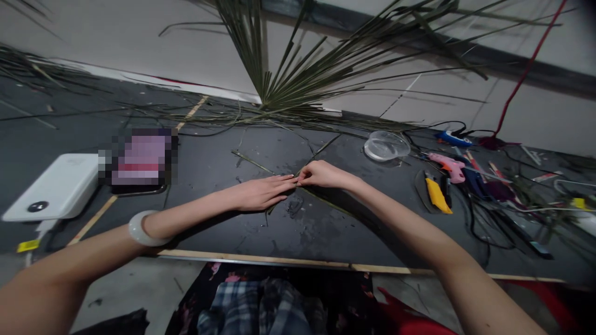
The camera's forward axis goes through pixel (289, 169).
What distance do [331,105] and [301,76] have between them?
0.617 feet

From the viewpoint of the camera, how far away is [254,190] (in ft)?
0.868

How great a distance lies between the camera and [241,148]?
0.370 m

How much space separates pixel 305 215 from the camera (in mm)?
295

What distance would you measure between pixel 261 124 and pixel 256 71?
6.58 inches

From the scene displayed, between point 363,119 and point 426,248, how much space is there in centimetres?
50.1

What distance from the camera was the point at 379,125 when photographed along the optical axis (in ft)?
1.704

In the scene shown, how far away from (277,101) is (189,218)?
0.441 metres

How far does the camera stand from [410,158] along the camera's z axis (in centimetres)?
46.5

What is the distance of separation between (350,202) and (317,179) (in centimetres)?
12.2

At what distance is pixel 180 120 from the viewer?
39.4cm

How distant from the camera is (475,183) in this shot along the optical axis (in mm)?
443

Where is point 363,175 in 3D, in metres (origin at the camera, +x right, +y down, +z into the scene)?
(0.192, 0.022, 0.382)

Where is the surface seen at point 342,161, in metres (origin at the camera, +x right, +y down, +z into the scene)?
(0.147, -0.026, 0.403)

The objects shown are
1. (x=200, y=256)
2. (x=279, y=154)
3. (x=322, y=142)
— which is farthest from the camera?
(x=322, y=142)

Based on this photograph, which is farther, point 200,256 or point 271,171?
point 271,171

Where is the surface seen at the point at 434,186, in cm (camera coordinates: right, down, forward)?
(39.0, 6.2, 39.5)

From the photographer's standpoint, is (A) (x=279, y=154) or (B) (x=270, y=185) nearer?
(B) (x=270, y=185)

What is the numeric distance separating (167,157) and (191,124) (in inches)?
5.33

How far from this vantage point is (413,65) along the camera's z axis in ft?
1.298

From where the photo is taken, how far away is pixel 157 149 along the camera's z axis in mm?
311

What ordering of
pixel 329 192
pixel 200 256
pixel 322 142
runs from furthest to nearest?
pixel 322 142 > pixel 329 192 > pixel 200 256
